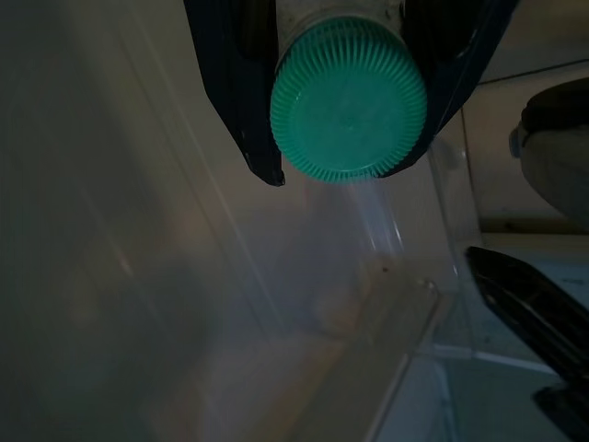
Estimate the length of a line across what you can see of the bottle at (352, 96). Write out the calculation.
True span ≈ 2.9 cm
Opposite edges: (271, 104), (424, 90)
Apparent span = sqrt((424 - 271)^2 + (104 - 90)^2) = 154 px
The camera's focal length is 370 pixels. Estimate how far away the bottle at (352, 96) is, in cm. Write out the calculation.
Distance = focal length * true span / apparent span = 370 * 2.9 / 154 = 7.0 cm
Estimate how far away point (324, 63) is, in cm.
6.4
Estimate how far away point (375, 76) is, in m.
0.07
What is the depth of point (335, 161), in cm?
7.5
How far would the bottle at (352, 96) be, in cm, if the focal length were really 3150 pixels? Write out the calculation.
Distance = focal length * true span / apparent span = 3150 * 2.9 / 154 = 59.3 cm
